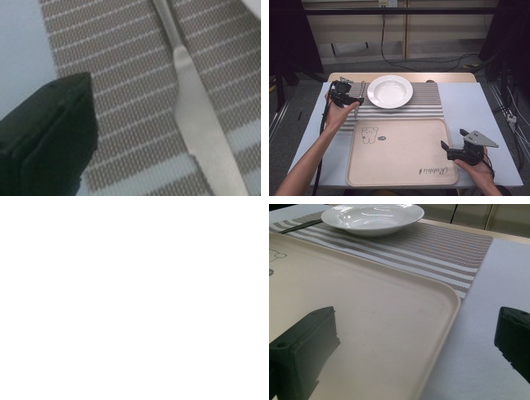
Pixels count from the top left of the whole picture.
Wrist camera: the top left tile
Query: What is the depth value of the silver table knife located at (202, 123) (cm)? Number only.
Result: 18.3
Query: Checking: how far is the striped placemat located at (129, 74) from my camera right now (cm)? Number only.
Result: 20.6
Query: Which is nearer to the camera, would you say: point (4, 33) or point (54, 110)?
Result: point (54, 110)
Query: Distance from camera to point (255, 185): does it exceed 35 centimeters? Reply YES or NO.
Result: NO
